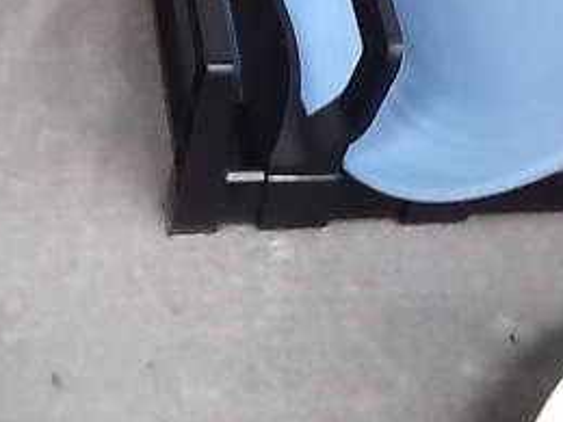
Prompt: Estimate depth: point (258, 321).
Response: I'd estimate 12.1 inches.

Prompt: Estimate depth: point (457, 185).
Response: I'd estimate 11.1 inches.

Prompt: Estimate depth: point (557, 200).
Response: I'd estimate 13.8 inches.

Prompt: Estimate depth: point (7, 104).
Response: I'd estimate 13.1 inches.

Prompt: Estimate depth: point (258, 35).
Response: I'd estimate 13.0 inches.

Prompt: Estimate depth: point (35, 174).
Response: I'd estimate 12.6 inches.

